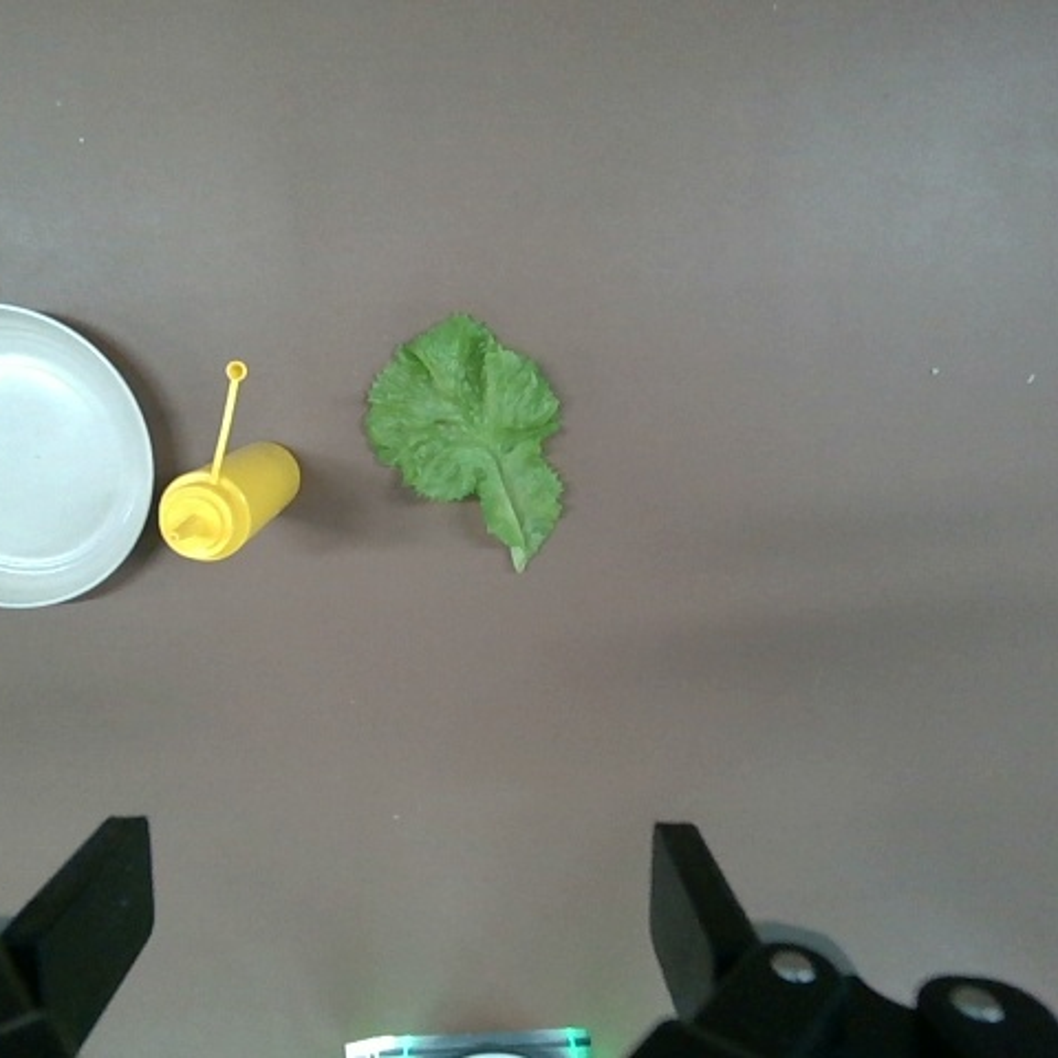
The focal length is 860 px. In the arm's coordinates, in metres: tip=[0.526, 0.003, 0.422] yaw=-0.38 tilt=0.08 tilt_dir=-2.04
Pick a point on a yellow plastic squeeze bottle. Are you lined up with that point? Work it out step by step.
Yellow plastic squeeze bottle: pixel (219, 505)
Where the gripper would land: (447, 500)
Error right in the picture ≈ -0.111 m
Error up in the picture ≈ 0.022 m
Picture right, in the arm's axes = (cos(yaw), sin(yaw)) = (cos(-0.38), sin(-0.38)) = (0.929, -0.371)
Picture up, in the arm's axes = (-sin(yaw), cos(yaw)) = (0.371, 0.929)
Move = error right × picture right + error up × picture up = -0.111 × (0.929, -0.371) + 0.022 × (0.371, 0.929) = (-0.095, 0.062) m
Target = tip + move = (0.526, 0.003) + (-0.095, 0.062) = (0.431, 0.065) m
Length of the move = √((-0.095)² + 0.062²) = 0.113 m
Lined up (within 0.02 m)? 0.113 ≥ 0.02, so no
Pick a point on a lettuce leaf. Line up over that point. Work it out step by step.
Lettuce leaf: pixel (463, 408)
Where the gripper would land: (447, 500)
Error right in the picture ≈ 0.012 m
Error up in the picture ≈ 0.063 m
Picture right, in the arm's axes = (cos(yaw), sin(yaw)) = (cos(-0.38), sin(-0.38)) = (0.929, -0.371)
Picture up, in the arm's axes = (-sin(yaw), cos(yaw)) = (0.371, 0.929)
Move = error right × picture right + error up × picture up = 0.012 × (0.929, -0.371) + 0.063 × (0.371, 0.929) = (0.035, 0.054) m
Target = tip + move = (0.526, 0.003) + (0.035, 0.054) = (0.561, 0.057) m
Length of the move = √(0.035² + 0.054²) = 0.064 m
Already lined up (within 0.02 m)? 0.064 ≥ 0.02, so no
